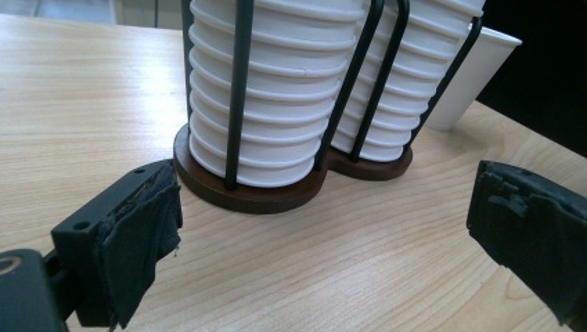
I'd like to know the distance between the surface at column 211, row 96 and the surface at column 342, row 259. Roughly is fine. Answer: 113 millimetres
How far does the surface at column 342, row 259 lie from the point of view of this shot? Roughly is fine. Answer: 167 millimetres
Give the depth of the surface at column 406, row 202 relative to the camera. Roughly is fine. Answer: 224 millimetres
Compute the depth of the surface at column 211, row 96 in camera coordinates. Roughly is fine. Answer: 153 millimetres
What distance is there between the surface at column 380, row 40 and the surface at column 335, row 57? Roughly is fine. Answer: 59 millimetres
The surface at column 380, row 40 is how far from the camera? Roughly is fine. Answer: 187 millimetres
